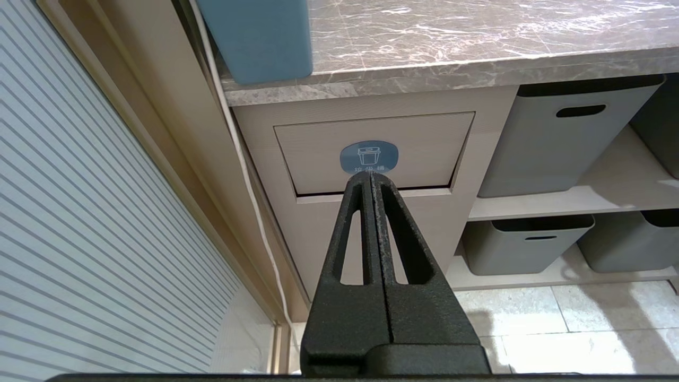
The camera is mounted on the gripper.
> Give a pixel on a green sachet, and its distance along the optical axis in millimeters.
can't see any green sachet
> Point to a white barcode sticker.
not in the image
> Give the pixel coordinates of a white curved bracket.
no white curved bracket in view
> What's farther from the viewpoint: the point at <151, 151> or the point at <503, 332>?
the point at <503, 332>
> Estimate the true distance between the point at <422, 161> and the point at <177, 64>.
roughly 410mm
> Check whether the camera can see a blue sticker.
yep
